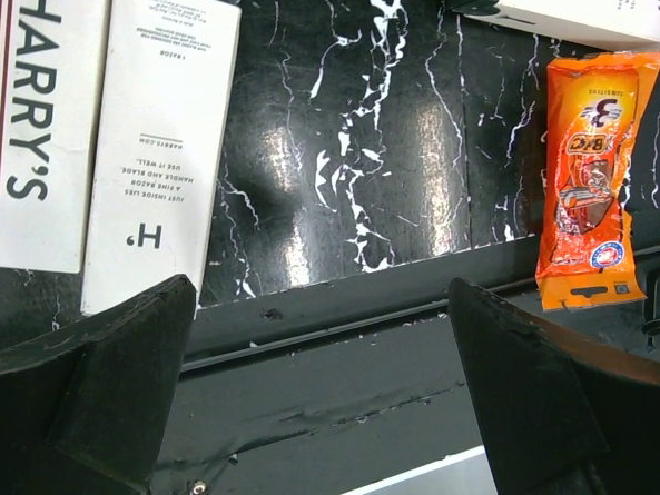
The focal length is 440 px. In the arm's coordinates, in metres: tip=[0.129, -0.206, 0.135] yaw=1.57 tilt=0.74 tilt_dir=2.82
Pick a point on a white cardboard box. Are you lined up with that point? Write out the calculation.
White cardboard box: pixel (174, 36)
Going straight down, the gripper lands at: (269, 228)
Error right in the image ≈ -0.049 m
Error up in the image ≈ 0.100 m
Image right, in the arm's axes = (cos(yaw), sin(yaw)) = (cos(1.57), sin(1.57)) = (0.001, 1.000)
Image up, in the arm's axes = (-sin(yaw), cos(yaw)) = (-1.000, 0.001)
Move = error right * image right + error up * image up = -0.049 * (0.001, 1.000) + 0.100 * (-1.000, 0.001) = (-0.100, -0.049) m
New position = tip + move = (0.129, -0.206) + (-0.100, -0.049) = (0.029, -0.255) m
Length of the move = sqrt((-0.100)^2 + (-0.049)^2) = 0.111 m
Lined up (within 0.02 m)? 0.111 >= 0.02, so no
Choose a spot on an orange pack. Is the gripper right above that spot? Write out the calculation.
Orange pack: pixel (599, 95)
Going straight down, the gripper lands at: (269, 228)
Error right in the image ≈ 0.214 m
Error up in the image ≈ 0.086 m
Image right, in the arm's axes = (cos(yaw), sin(yaw)) = (cos(1.57), sin(1.57)) = (0.001, 1.000)
Image up, in the arm's axes = (-sin(yaw), cos(yaw)) = (-1.000, 0.001)
Move = error right * image right + error up * image up = 0.214 * (0.001, 1.000) + 0.086 * (-1.000, 0.001) = (-0.086, 0.214) m
New position = tip + move = (0.129, -0.206) + (-0.086, 0.214) = (0.043, 0.008) m
Length of the move = sqrt((-0.086)^2 + 0.214^2) = 0.231 m
Lined up (within 0.02 m)? 0.231 >= 0.02, so no
